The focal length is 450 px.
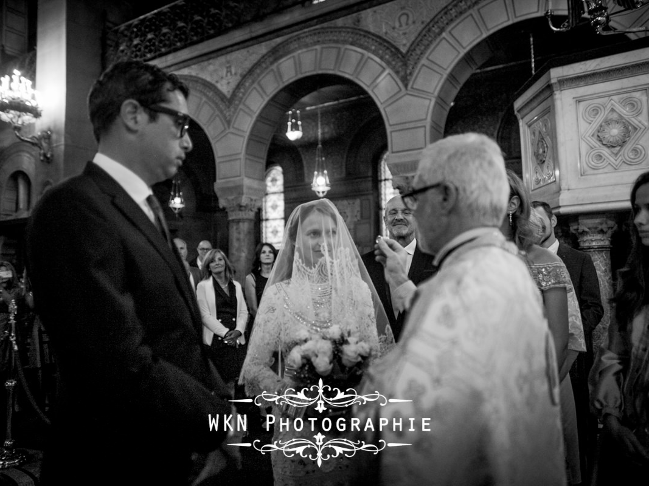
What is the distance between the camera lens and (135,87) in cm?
120

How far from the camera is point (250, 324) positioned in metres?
5.71

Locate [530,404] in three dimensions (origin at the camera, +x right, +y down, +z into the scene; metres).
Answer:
(0.48, 0.38, 1.05)

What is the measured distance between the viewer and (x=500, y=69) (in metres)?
9.29

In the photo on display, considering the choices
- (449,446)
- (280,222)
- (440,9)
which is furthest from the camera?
(280,222)

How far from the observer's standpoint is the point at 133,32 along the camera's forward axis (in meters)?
8.86

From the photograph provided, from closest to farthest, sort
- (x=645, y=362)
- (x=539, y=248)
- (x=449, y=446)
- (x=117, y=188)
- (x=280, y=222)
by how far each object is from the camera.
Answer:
(x=449, y=446)
(x=117, y=188)
(x=645, y=362)
(x=539, y=248)
(x=280, y=222)

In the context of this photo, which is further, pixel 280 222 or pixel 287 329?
pixel 280 222

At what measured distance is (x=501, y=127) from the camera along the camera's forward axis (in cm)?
949

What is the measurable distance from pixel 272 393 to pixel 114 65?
4.99 ft

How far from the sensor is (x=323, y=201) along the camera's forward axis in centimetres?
257

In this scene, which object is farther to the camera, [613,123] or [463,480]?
[613,123]

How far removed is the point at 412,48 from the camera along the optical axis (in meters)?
6.11

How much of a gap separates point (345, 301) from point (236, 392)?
120 inches

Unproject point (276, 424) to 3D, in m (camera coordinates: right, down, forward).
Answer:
(-0.24, 0.91, 2.22)

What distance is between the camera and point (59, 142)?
826 centimetres

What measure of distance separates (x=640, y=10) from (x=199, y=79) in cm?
638

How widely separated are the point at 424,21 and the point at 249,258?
452cm

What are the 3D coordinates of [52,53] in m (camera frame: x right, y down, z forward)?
(-5.23, -3.66, 8.56)

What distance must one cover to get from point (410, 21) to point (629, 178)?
390 centimetres

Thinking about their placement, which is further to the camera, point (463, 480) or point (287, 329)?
point (287, 329)

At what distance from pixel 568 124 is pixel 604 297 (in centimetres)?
147

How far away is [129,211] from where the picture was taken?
1.14 m
